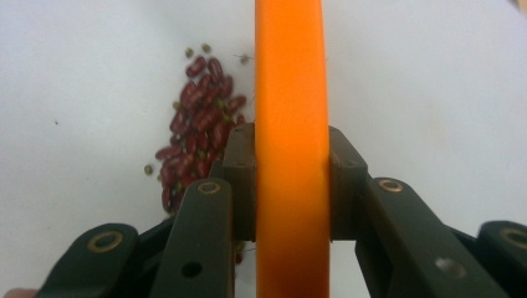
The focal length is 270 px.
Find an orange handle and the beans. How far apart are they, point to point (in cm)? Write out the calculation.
Orange handle: at (291, 93), depth ≈ 6.9 cm
Beans: at (195, 130), depth ≈ 15.7 cm
Offset in the image plane ≈ 4.7 cm
Depth offset = 15.7 - 6.9 = 8.8 cm
Total distance = √(offset in the image plane² + depth offset²) = √(4.7² + 8.8²) = 10.0 cm
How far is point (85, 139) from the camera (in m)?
0.148
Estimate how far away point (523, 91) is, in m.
0.212
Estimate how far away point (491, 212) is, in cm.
19.2
